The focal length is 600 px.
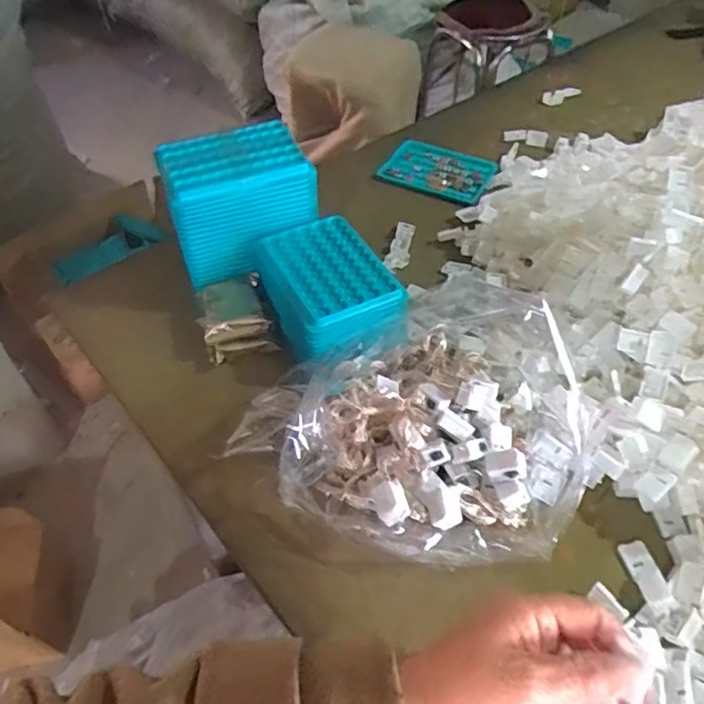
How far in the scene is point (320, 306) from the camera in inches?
19.51

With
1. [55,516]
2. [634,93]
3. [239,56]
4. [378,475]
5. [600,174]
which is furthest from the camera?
[239,56]

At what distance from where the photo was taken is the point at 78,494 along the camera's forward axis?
3.930 ft

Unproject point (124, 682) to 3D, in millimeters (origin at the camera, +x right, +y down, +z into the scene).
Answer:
(-117, 171, 311)

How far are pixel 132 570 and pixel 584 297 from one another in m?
0.973

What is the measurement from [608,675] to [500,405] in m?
0.219

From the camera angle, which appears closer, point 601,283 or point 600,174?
point 601,283

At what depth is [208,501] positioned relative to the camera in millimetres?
463

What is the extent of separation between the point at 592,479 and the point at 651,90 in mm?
691

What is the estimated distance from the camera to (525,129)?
808 millimetres

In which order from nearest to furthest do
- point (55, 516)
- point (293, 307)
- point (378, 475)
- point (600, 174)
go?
1. point (378, 475)
2. point (293, 307)
3. point (600, 174)
4. point (55, 516)

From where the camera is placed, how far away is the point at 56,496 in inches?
46.34

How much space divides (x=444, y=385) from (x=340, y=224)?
0.589 feet

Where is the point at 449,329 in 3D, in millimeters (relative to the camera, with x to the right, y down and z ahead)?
(86, -20, 536)

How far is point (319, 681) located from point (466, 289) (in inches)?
16.13

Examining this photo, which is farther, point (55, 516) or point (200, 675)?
point (55, 516)

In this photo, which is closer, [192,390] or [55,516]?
[192,390]

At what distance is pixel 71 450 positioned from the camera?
3.975 feet

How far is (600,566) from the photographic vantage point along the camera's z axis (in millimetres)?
440

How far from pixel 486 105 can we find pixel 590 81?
0.172m

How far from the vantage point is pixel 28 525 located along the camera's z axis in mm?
996

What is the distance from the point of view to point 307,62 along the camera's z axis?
4.579 ft

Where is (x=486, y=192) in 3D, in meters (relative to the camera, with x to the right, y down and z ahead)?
(0.157, -0.187, 0.705)
